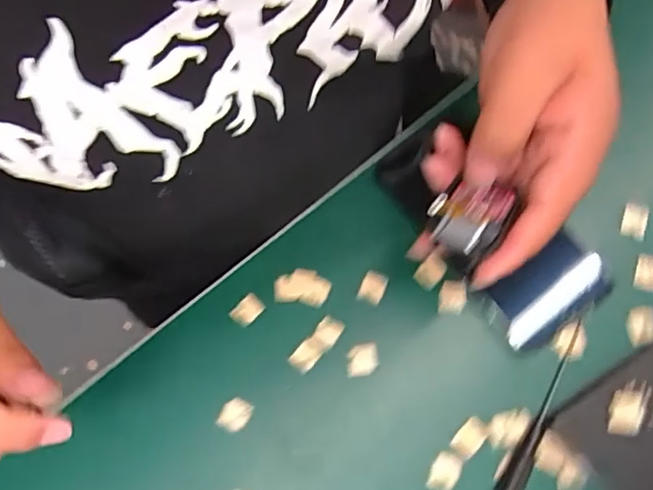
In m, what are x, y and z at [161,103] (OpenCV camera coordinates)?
(-0.080, -0.068, 0.269)

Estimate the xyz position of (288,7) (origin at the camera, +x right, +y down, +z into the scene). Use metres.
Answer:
(-0.017, -0.110, 0.258)

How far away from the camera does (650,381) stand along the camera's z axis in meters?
0.34

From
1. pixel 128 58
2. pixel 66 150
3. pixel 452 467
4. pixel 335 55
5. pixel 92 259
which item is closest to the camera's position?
pixel 128 58

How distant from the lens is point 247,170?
0.34 m

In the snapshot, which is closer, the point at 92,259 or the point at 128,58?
the point at 128,58

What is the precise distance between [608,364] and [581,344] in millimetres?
20

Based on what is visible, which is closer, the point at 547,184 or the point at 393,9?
the point at 547,184

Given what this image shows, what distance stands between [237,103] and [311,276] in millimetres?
139

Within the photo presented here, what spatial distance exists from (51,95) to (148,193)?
8.9 cm

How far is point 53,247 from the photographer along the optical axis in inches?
18.80

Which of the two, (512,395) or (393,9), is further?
(512,395)

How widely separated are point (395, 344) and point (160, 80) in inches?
9.57

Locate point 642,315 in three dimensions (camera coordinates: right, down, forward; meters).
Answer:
(0.209, 0.047, 0.370)

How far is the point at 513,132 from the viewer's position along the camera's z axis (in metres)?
0.25

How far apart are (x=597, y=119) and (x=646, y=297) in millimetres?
177

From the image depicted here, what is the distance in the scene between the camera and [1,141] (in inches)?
10.25

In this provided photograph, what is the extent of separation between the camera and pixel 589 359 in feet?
1.18

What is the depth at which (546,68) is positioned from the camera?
24.6 centimetres

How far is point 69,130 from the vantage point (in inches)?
10.29

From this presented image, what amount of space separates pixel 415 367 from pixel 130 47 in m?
0.27

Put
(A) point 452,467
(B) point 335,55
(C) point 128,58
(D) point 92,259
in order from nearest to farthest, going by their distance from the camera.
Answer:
(C) point 128,58 < (B) point 335,55 < (A) point 452,467 < (D) point 92,259

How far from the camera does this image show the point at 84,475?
16.58 inches
